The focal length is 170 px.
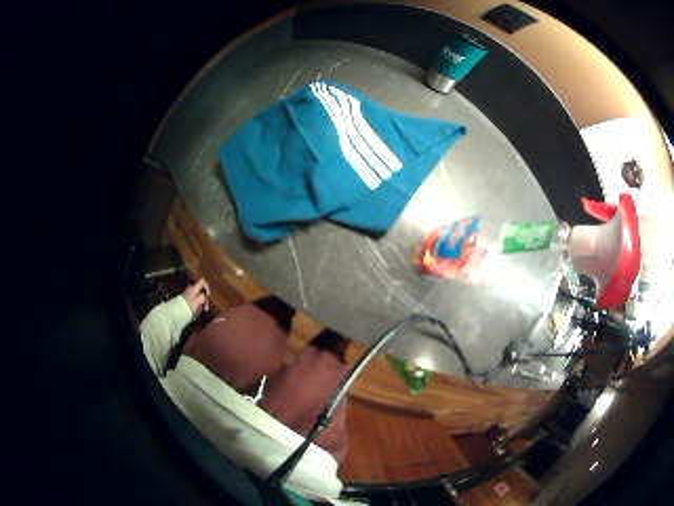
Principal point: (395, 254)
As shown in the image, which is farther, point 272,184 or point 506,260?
point 506,260

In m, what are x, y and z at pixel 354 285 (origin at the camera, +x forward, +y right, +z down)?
(0.284, -0.068, 0.052)

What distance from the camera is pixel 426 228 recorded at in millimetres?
310

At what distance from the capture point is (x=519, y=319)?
383 millimetres

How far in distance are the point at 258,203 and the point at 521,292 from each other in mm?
619

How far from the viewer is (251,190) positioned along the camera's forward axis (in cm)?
21.7

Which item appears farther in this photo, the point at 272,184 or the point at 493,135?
the point at 493,135

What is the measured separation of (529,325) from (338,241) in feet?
1.83

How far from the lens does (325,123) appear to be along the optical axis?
229mm

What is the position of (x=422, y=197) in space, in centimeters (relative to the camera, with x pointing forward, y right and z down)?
(30.7, 5.0, -10.7)

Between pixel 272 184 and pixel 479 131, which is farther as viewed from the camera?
pixel 479 131

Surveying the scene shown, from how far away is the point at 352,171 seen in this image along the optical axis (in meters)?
0.26

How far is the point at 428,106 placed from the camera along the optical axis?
1.006ft

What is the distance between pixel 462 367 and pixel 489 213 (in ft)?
1.21

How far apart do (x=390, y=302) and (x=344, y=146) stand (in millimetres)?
288

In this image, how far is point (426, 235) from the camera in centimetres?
31.1

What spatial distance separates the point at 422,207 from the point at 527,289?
37.9 centimetres

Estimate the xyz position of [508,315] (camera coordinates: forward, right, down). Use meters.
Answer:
(0.375, 0.298, 0.158)

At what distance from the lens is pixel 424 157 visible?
295 mm

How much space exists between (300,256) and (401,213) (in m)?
0.19

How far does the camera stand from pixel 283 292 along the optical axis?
25.5 centimetres
